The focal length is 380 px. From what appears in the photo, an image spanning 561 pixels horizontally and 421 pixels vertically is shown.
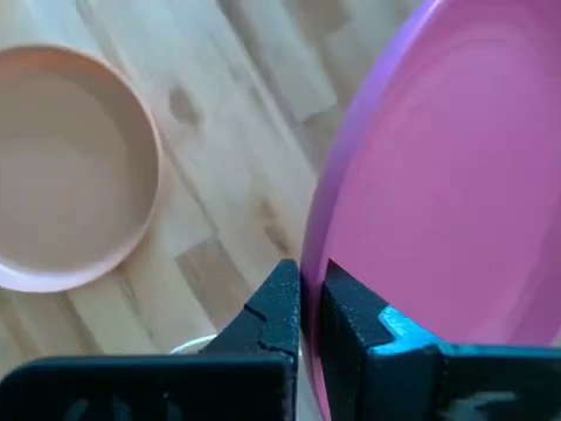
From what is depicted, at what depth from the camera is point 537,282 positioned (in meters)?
0.179

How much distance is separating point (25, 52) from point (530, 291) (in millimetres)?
361

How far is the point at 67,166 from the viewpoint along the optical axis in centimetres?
29.5

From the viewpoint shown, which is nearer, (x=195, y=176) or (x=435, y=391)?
(x=435, y=391)

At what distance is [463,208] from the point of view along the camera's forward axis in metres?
0.150

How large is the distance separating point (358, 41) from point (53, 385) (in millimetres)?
320

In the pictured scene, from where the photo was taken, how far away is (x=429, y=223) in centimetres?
14.3

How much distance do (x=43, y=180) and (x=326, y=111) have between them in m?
0.232

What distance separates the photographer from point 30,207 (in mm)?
295

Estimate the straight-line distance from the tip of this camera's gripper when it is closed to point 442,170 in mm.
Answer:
69

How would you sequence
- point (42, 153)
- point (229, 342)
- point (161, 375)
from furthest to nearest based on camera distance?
1. point (42, 153)
2. point (229, 342)
3. point (161, 375)

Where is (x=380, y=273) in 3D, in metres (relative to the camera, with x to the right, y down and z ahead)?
(0.035, 0.022, 0.134)

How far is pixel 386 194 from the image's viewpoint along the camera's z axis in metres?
0.128

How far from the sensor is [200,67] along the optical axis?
299 mm

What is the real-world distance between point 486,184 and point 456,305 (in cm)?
5.2

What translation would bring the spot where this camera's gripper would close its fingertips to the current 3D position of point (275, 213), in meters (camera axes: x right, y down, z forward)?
(-0.012, -0.016, 0.194)

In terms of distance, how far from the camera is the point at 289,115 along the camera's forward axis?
0.302 metres

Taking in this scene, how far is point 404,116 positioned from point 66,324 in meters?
0.302

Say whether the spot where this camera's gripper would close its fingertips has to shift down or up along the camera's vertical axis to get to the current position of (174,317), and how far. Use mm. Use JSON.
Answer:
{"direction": "down", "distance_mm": 67}

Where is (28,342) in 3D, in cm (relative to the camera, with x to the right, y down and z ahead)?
(-20.4, 10.6, 29.8)

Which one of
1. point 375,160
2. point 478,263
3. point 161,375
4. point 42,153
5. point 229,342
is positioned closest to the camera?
point 161,375

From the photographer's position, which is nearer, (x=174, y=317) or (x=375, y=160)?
(x=375, y=160)

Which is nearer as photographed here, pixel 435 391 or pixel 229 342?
pixel 435 391

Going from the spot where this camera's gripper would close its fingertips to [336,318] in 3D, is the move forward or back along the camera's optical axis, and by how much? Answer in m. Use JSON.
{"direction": "back", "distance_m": 0.034}

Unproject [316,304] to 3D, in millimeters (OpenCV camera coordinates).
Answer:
(8, 22, 89)

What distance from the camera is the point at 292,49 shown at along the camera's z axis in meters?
0.301
